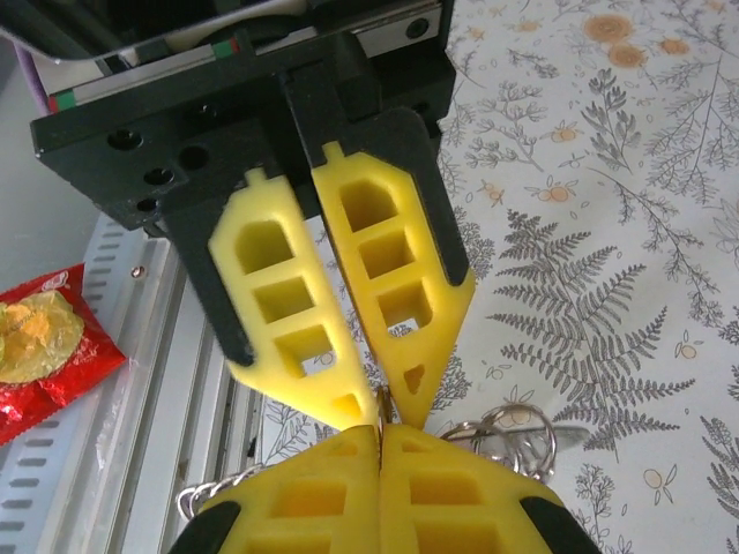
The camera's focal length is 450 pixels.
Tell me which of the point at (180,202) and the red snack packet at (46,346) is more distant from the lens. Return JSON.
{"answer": "red snack packet at (46,346)"}
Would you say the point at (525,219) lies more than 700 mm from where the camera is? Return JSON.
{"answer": false}
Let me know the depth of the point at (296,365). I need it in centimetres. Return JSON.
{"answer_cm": 10.2}
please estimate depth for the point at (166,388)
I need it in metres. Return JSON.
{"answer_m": 0.277}
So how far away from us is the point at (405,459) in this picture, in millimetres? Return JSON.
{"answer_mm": 74}
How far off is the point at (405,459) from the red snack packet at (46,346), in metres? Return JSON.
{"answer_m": 0.278}
